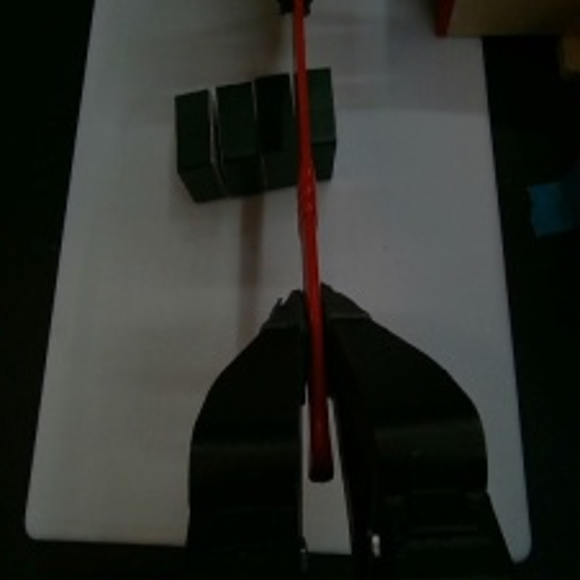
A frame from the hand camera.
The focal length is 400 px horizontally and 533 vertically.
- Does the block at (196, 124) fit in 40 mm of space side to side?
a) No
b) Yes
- b
